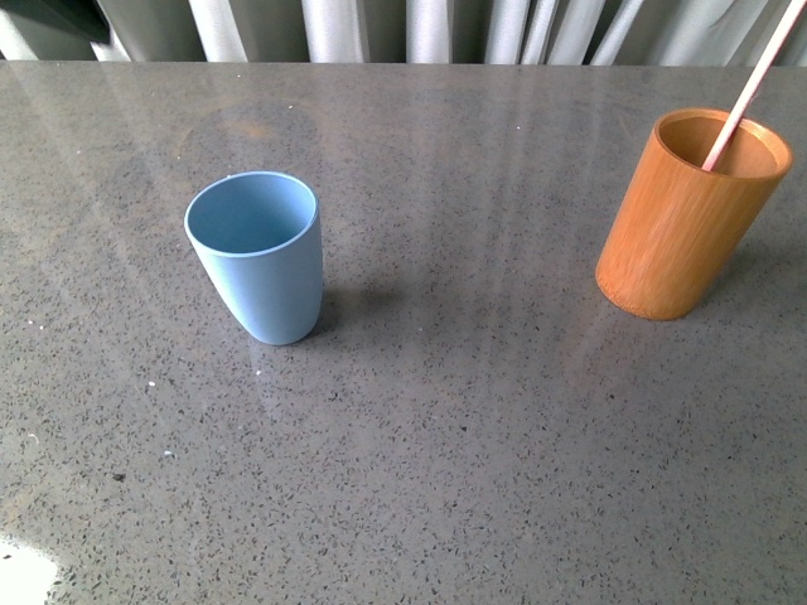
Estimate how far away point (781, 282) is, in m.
0.41
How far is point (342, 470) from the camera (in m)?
0.30
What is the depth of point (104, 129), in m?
0.54
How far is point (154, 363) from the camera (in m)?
0.35
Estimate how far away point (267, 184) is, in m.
0.33
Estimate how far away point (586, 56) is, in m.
0.66
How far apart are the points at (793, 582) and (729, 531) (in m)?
0.04
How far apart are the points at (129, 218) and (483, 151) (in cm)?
35.9
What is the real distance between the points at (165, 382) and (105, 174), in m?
0.27
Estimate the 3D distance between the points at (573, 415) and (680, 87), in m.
0.52
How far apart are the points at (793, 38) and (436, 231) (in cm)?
62.7
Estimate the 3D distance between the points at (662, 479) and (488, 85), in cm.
50.0
